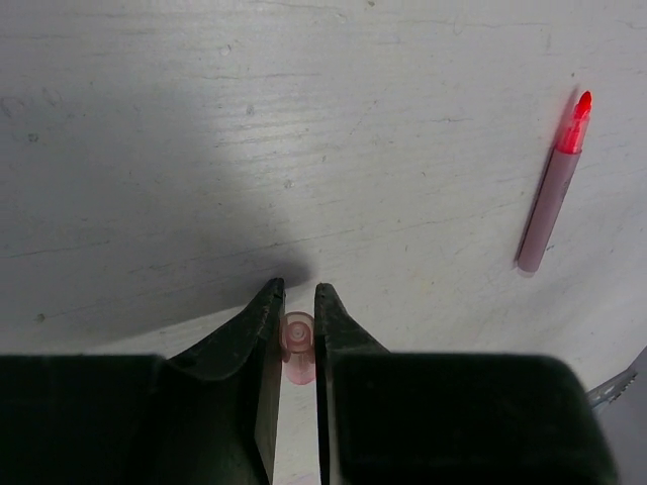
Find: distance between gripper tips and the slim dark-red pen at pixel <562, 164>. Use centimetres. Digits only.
13.8

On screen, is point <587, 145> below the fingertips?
no

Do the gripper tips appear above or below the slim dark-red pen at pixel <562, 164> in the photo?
below

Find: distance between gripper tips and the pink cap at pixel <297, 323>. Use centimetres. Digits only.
1.5

